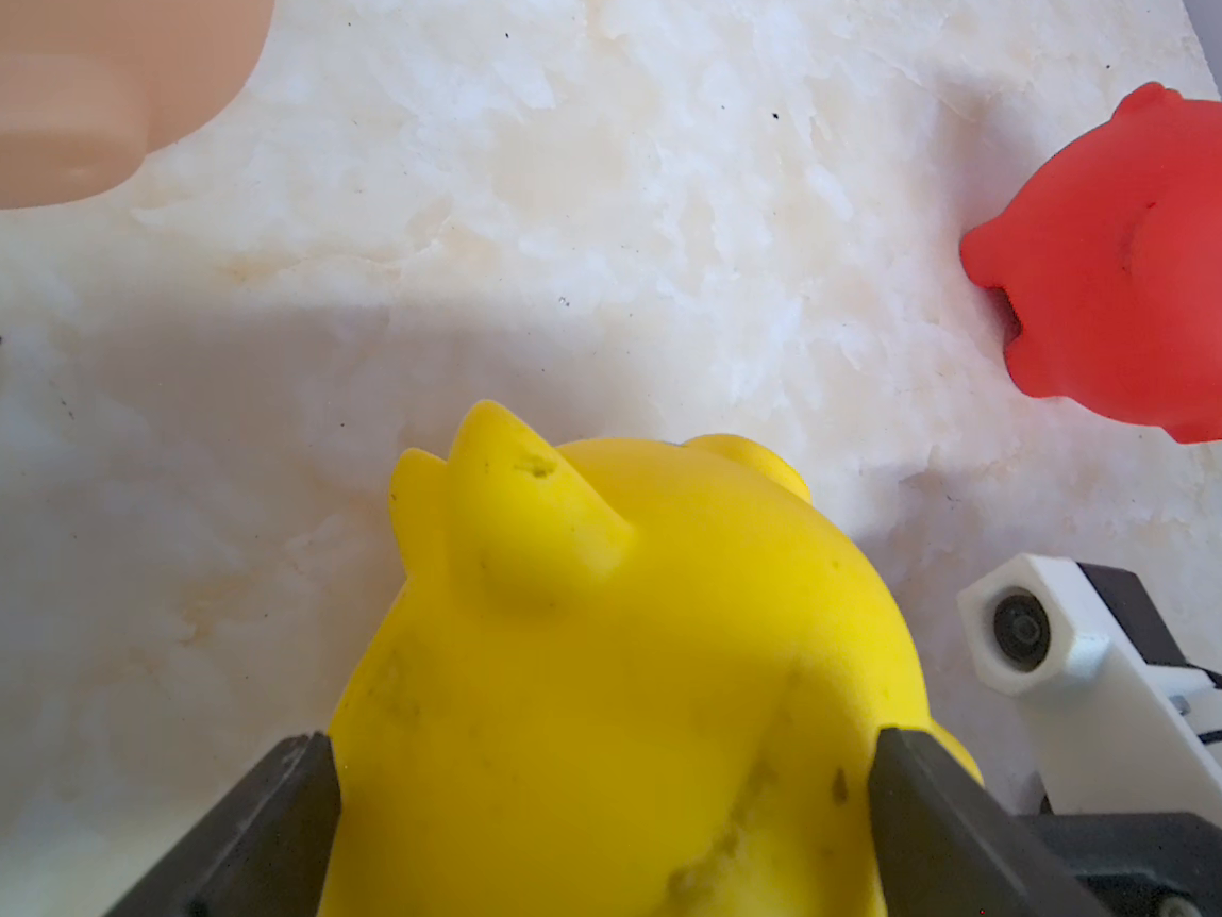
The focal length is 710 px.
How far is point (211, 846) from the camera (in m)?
0.072
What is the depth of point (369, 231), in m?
0.189
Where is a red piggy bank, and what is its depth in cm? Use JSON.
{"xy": [1178, 267], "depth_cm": 24.0}
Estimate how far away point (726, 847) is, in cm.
8.2
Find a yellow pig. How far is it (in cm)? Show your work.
Position in the image: (639, 666)
Opposite edges: (335, 714), (866, 775)
Span in pixels = √((866 − 335)² + (775 − 714)²) = 534 px
Real span ≈ 7.0 cm
Depth = focal length × real span / span in pixels = 710 × 7.0 / 534 = 9.3 cm
